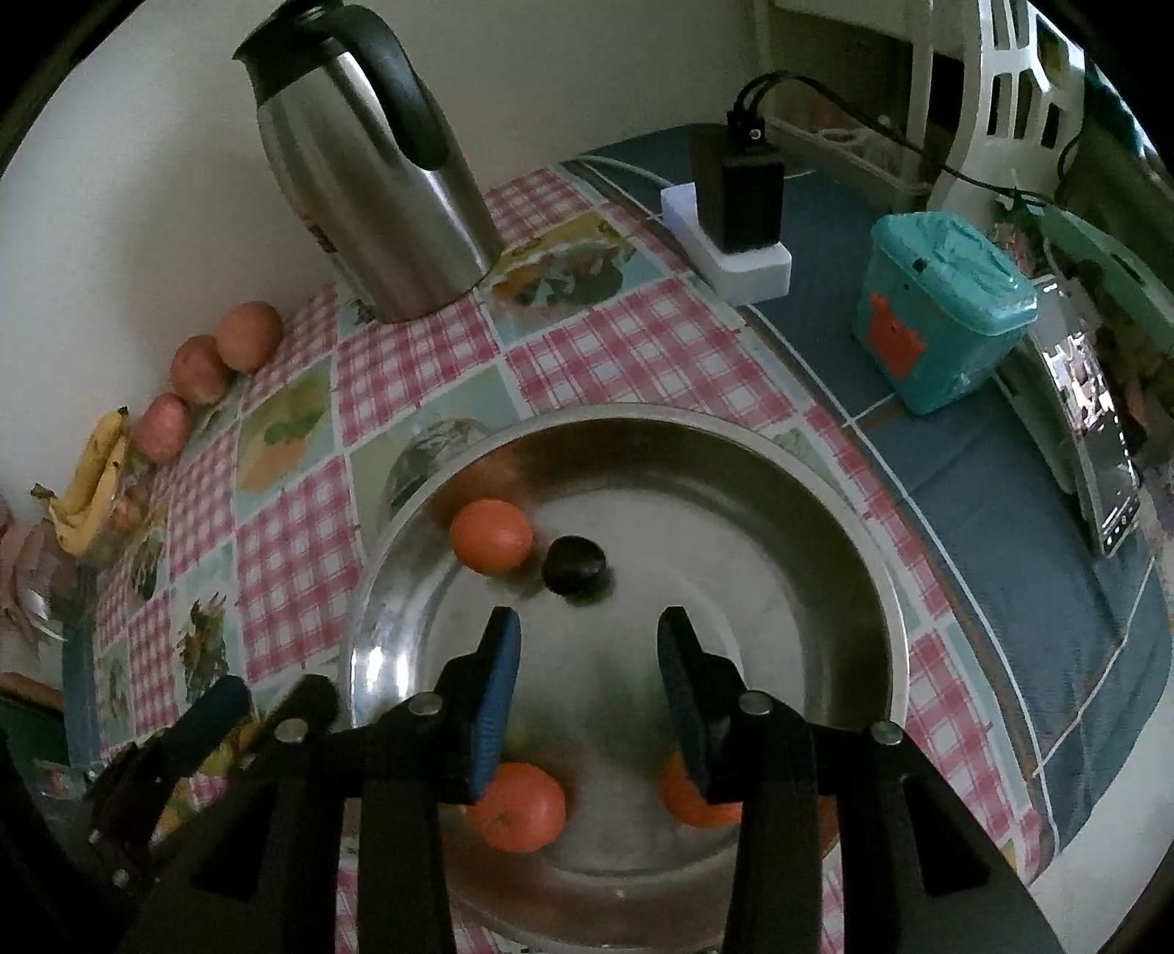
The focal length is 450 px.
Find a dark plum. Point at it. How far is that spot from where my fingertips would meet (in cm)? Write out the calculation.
Where the fingertips would meet: pixel (588, 628), depth ≈ 12.9 cm
Dark plum: pixel (577, 567), depth ≈ 17.7 cm
Forward = object depth - fingertip depth = 17.7 - 12.9 = 4.8 cm
Right of the fingertips ≈ -0.4 cm
Down from the fingertips ≈ -1.2 cm
Distance = sqrt(forward^2 + right^2 + down^2) = sqrt(4.8^2 + (-0.4)^2 + (-1.2)^2) = 5.0 cm
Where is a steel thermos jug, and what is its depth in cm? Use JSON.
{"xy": [367, 162], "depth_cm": 18.9}
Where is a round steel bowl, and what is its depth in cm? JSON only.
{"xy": [844, 529], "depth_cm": 14.7}
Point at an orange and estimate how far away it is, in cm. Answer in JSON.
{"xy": [490, 536], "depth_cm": 18.1}
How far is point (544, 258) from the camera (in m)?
0.293
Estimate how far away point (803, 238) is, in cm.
25.5
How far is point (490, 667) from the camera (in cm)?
9.0
